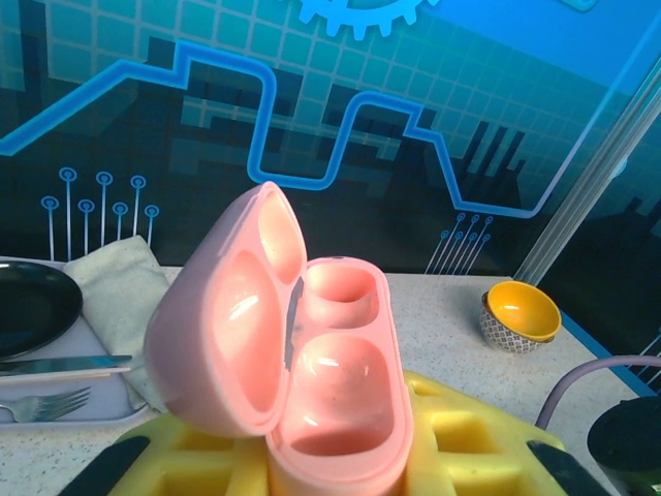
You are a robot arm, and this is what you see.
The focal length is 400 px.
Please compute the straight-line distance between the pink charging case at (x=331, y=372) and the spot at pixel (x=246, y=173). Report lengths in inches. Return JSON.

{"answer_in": 19.5}

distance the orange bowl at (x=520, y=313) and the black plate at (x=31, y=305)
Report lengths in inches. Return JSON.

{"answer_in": 26.5}

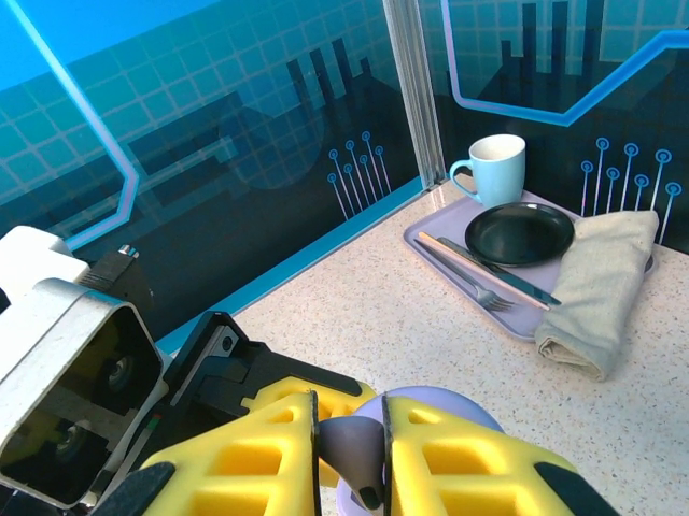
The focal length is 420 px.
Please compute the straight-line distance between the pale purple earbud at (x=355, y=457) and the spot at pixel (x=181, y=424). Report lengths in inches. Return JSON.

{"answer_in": 3.2}

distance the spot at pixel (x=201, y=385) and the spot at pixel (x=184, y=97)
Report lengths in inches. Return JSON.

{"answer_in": 21.8}

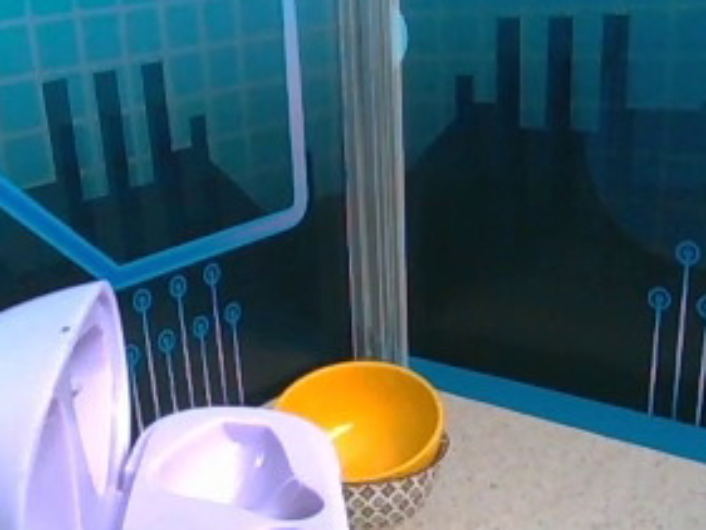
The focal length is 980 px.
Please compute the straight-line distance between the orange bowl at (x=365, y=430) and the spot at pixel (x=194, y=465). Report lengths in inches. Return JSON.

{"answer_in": 22.8}

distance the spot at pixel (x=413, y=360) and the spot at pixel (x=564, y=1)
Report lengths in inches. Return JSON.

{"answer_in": 13.7}

